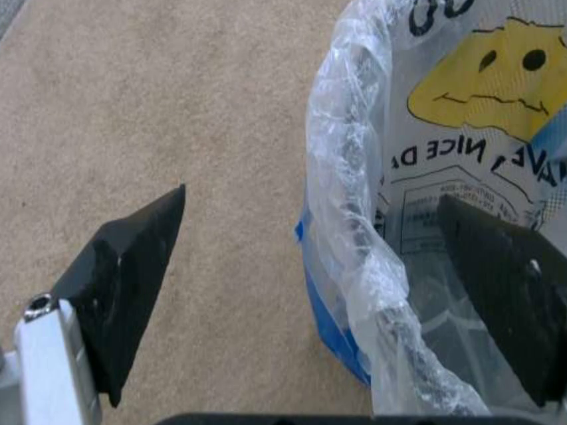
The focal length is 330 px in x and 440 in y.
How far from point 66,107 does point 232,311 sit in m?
0.373

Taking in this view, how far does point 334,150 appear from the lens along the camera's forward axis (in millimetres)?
165

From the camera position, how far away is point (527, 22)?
0.216m

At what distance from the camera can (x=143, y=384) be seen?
0.381 meters

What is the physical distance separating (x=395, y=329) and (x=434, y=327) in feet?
0.861

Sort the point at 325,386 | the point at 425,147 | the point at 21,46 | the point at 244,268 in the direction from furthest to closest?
1. the point at 21,46
2. the point at 244,268
3. the point at 325,386
4. the point at 425,147

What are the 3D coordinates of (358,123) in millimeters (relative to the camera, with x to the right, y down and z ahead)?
(40, -35, 168)

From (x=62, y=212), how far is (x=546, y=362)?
0.534 m

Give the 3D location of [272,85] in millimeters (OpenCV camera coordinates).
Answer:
(-16, -147, 496)

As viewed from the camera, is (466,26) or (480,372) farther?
(480,372)

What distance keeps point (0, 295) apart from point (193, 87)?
1.102 ft

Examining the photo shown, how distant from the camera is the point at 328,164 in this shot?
6.53 inches

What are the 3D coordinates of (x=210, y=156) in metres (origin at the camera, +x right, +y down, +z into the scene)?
(-0.104, -0.061, 0.466)

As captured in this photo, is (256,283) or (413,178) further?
(256,283)

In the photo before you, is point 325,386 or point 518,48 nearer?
point 518,48

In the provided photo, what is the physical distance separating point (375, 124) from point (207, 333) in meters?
0.295

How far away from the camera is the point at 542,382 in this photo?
0.080 meters

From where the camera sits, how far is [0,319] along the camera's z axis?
416 millimetres

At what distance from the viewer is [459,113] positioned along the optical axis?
0.278 meters

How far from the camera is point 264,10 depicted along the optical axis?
53.6 cm

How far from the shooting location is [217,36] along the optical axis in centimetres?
53.0

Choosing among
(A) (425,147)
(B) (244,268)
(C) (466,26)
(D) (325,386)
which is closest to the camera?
(C) (466,26)

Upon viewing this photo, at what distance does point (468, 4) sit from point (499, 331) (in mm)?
177
